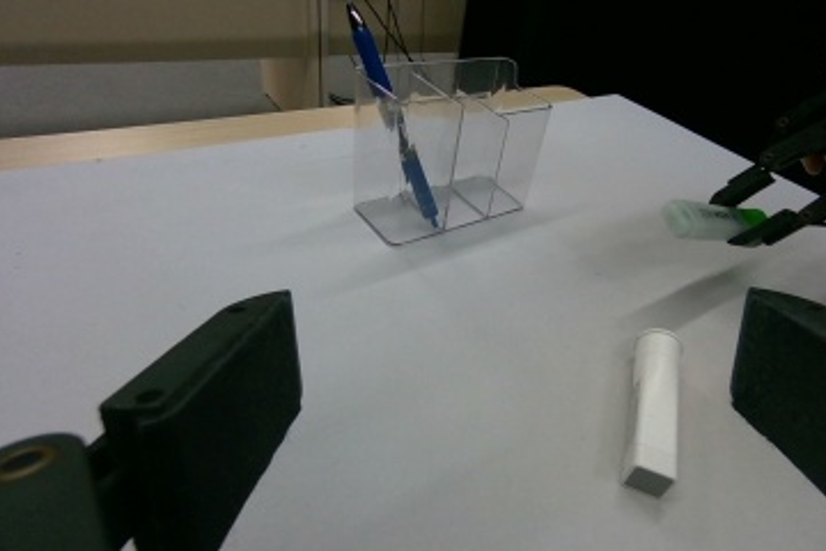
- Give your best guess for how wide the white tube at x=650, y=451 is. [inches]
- 0.9 in
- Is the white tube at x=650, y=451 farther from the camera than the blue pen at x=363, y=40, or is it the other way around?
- The blue pen
